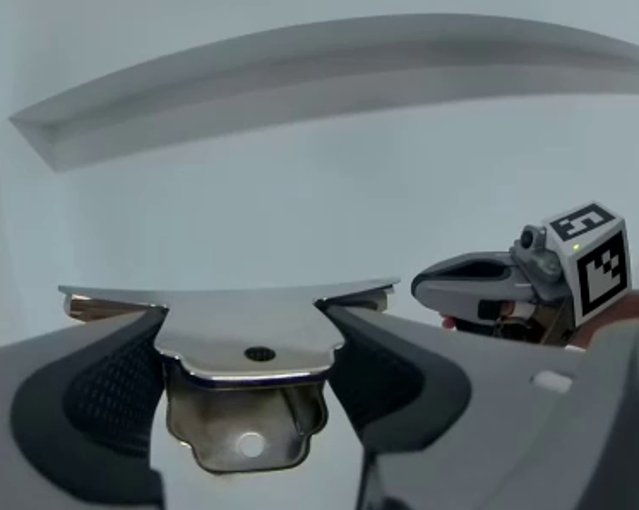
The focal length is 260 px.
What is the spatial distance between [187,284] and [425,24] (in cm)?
78.5

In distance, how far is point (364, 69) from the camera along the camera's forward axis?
1.626 feet

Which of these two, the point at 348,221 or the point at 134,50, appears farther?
the point at 348,221

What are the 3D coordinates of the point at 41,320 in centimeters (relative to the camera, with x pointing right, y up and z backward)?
(-62.7, -21.3, -40.8)

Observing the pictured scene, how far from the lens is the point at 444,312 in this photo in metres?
0.24

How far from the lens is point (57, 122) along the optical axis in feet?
1.26

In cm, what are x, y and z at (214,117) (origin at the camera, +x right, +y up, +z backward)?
(-22.1, 30.0, -47.7)

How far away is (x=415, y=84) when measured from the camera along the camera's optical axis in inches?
20.67

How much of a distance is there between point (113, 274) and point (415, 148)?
81.7 cm

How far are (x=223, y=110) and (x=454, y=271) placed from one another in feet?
1.70

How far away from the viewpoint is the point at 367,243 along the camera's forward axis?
61.3cm

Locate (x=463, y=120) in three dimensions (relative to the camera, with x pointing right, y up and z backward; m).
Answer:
(0.368, 0.299, -0.568)

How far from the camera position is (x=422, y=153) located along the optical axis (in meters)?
0.57

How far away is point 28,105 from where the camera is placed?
25.9 centimetres

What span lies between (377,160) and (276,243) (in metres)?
0.29

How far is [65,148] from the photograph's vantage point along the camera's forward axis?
429 mm

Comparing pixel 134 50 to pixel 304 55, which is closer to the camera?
pixel 134 50

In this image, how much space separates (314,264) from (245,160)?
283 mm

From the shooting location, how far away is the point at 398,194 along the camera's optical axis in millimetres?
591

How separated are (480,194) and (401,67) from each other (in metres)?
0.36

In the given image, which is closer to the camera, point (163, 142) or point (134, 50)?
point (134, 50)
